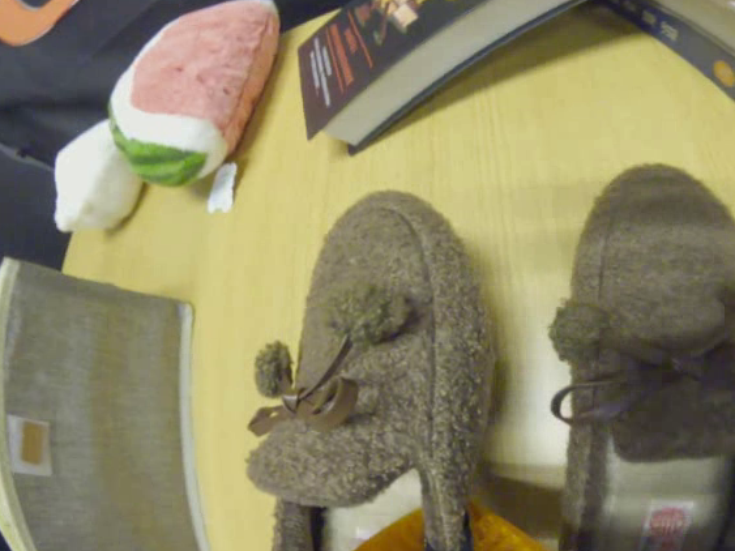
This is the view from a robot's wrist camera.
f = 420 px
In camera coordinates, the spot at pixel (648, 203) has a depth of 142 millimeters.
The range from the camera to the spot at pixel (145, 209) is 473 millimeters.
Checking the spot at pixel (620, 370) against the spot at pixel (196, 247), the one with less depth is the spot at pixel (620, 370).
The camera sees the spot at pixel (251, 290) at a depth of 303 millimeters.
Seen from the camera, the spot at pixel (635, 223) lies at a depth of 141 millimeters.
